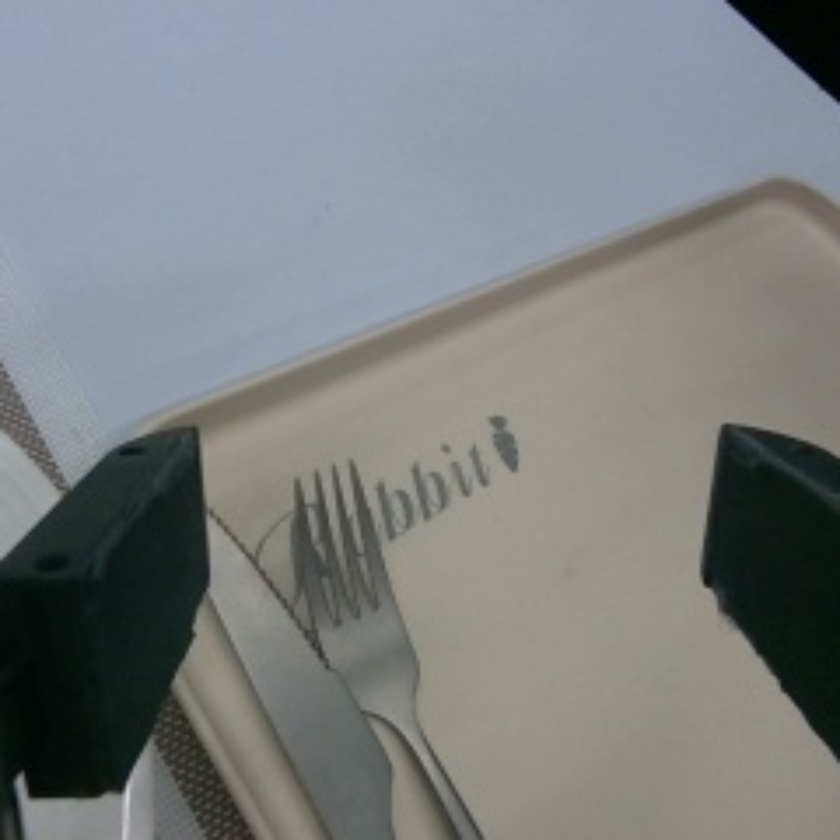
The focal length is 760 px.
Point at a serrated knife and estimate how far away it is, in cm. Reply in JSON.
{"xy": [320, 726], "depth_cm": 18.1}
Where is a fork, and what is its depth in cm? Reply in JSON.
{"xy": [341, 572], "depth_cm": 20.5}
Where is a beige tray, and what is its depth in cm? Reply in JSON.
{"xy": [621, 729], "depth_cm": 20.9}
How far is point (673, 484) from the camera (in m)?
0.260
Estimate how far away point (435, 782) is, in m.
0.185
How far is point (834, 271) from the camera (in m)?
0.365
